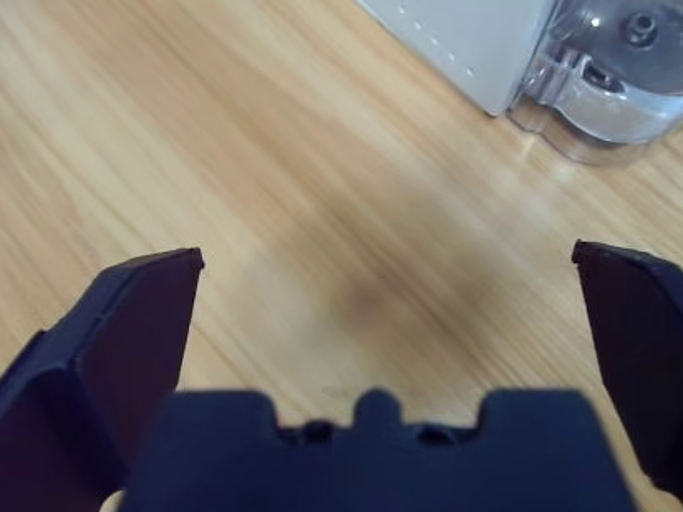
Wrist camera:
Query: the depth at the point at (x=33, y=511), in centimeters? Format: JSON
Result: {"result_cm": 7.3}
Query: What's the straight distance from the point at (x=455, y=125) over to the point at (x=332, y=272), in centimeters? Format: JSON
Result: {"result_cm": 10.0}
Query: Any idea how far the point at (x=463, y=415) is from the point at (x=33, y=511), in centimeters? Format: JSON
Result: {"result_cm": 18.1}
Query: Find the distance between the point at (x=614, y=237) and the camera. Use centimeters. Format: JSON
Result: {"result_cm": 23.2}
